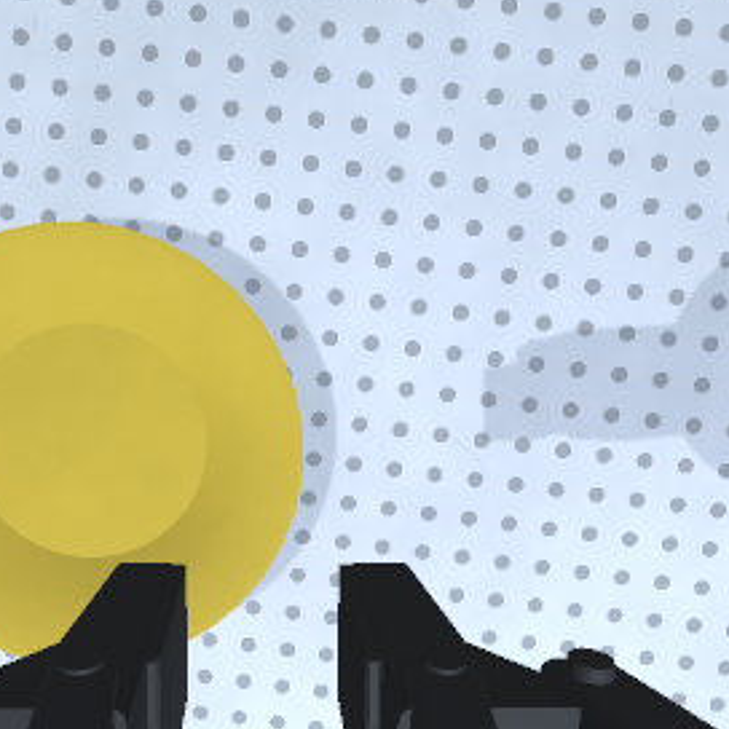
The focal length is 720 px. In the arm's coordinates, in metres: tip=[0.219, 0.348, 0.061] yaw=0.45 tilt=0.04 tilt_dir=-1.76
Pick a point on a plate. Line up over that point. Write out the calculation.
Plate: pixel (73, 430)
Where the gripper would land: (270, 450)
Offset right in the picture ≈ -0.064 m
Offset up in the picture ≈ 0.004 m
Picture right, in the arm's axes = (cos(yaw), sin(yaw)) = (cos(0.45), sin(0.45)) = (0.900, 0.435)
Picture up, in the arm's axes = (-sin(yaw), cos(yaw)) = (-0.435, 0.900)
Move = offset right · picture right + offset up · picture up = -0.064 · (0.900, 0.435) + 0.004 · (-0.435, 0.900) = (-0.059, -0.024) m
New position = tip + move = (0.219, 0.348) + (-0.059, -0.024) = (0.160, 0.324) m
Length of the move = √((-0.059)² + (-0.024)²) = 0.064 m
Lined up before the move (within 0.02 m)? 0.064 ≥ 0.02, so no
